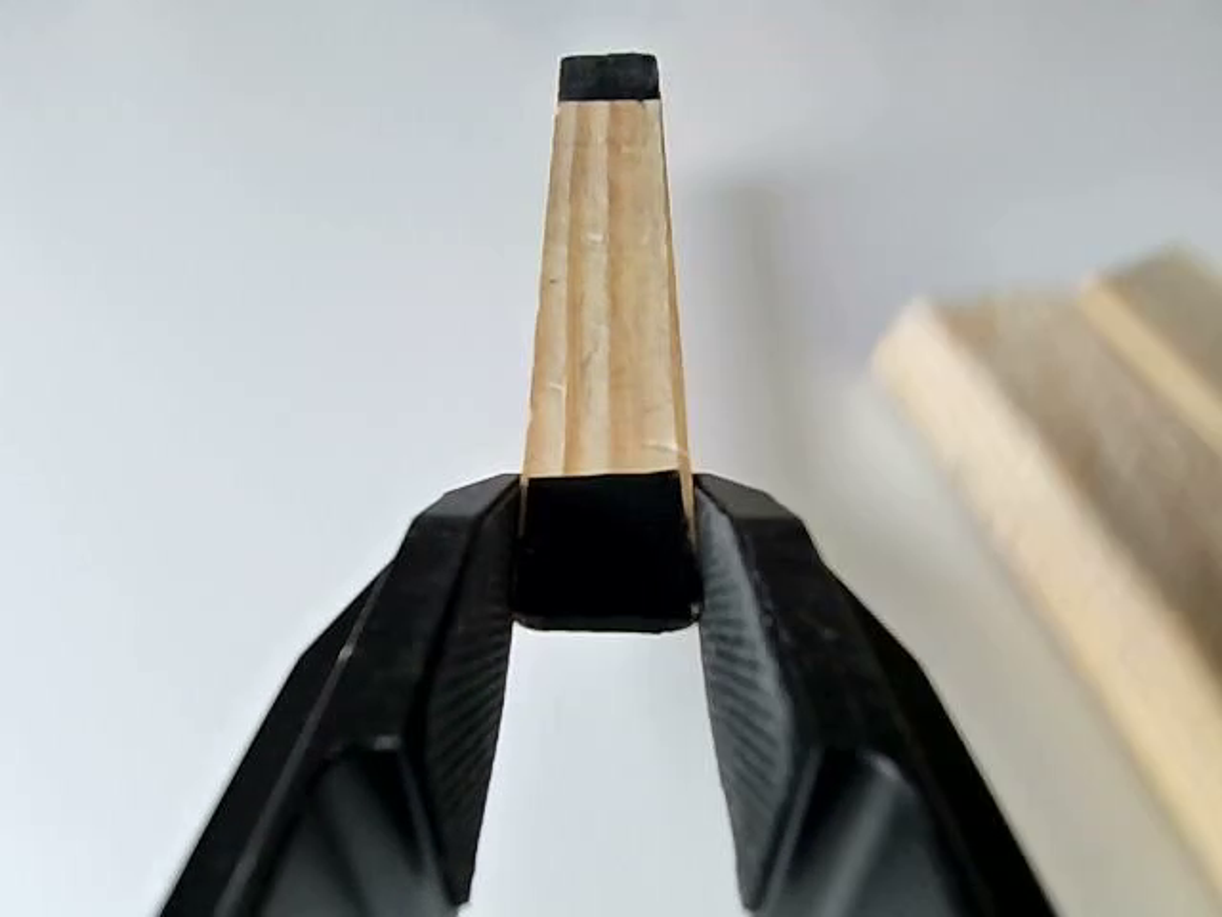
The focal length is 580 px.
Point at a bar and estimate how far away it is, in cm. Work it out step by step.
Pixel: (608, 287)
Endpoints: (535, 338), (678, 345)
Apparent span = √((678 - 535)² + (345 - 338)²) = 143 px
Actual span ≈ 2.8 cm
Distance from the camera = focal length × actual span / apparent span = 580 × 2.8 / 143 = 11.4 cm
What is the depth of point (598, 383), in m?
0.106
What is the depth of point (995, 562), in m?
0.137
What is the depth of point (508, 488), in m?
0.092
